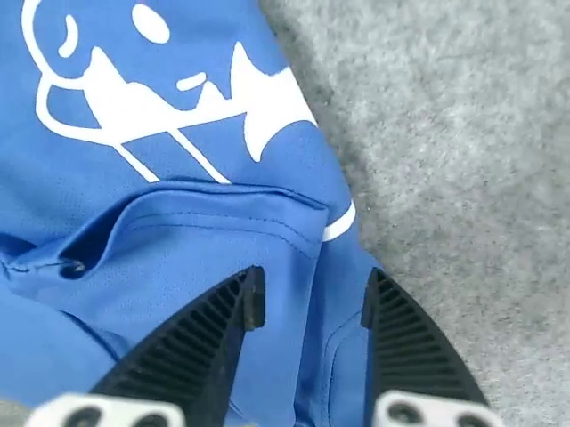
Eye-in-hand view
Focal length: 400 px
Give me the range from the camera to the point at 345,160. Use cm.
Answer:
15.0 centimetres
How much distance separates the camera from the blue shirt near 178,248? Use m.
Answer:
0.146 metres
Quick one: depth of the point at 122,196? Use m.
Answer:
0.139 metres
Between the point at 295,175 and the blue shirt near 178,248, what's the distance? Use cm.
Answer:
5.0 centimetres
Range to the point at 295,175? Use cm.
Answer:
13.6 centimetres
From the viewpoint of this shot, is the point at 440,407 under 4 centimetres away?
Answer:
Nope
